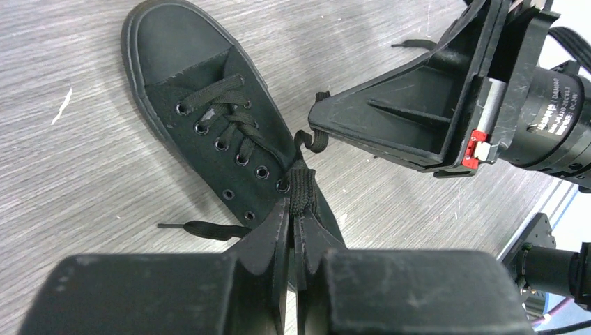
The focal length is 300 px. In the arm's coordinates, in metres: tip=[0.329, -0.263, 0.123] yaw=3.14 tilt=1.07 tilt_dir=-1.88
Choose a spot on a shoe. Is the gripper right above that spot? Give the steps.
Shoe: pixel (205, 105)
Spot straight below the gripper: (245, 205)
Gap right in the picture: about -0.029 m
Gap up in the picture: about 0.065 m
Picture right, in the arm's axes = (cos(yaw), sin(yaw)) = (cos(3.14), sin(3.14)) = (-1.000, 0.002)
Picture up, in the arm's axes = (-sin(yaw), cos(yaw)) = (-0.002, -1.000)
Move = gap right * picture right + gap up * picture up = -0.029 * (-1.000, 0.002) + 0.065 * (-0.002, -1.000) = (0.029, -0.065) m
Target = tip + move = (0.329, -0.263) + (0.029, -0.065) = (0.358, -0.328) m
Distance to move = sqrt(0.029^2 + (-0.065)^2) = 0.071 m
Lined up (within 0.02 m)? 0.071 >= 0.02, so no
